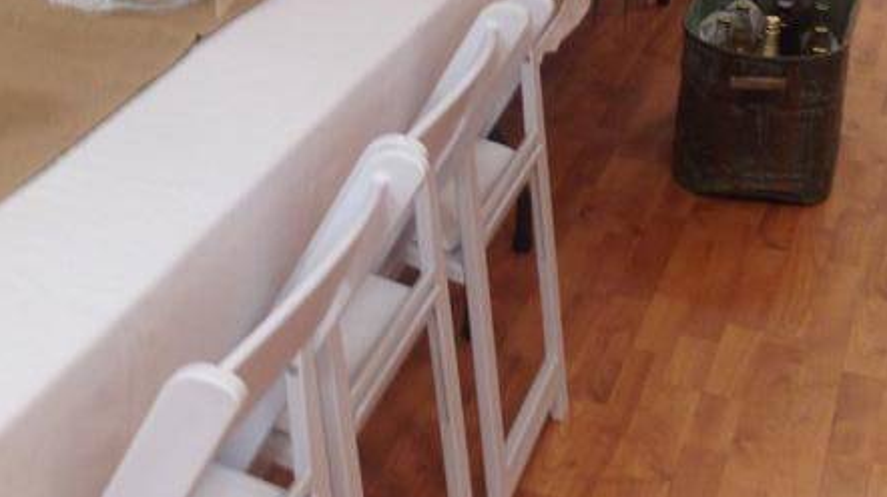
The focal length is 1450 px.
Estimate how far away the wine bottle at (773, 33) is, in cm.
280.7
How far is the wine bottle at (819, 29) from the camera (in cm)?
279.3
